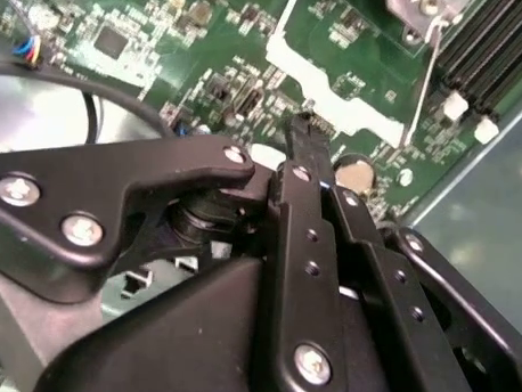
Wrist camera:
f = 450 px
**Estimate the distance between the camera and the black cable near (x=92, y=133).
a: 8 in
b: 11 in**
a: 8 in

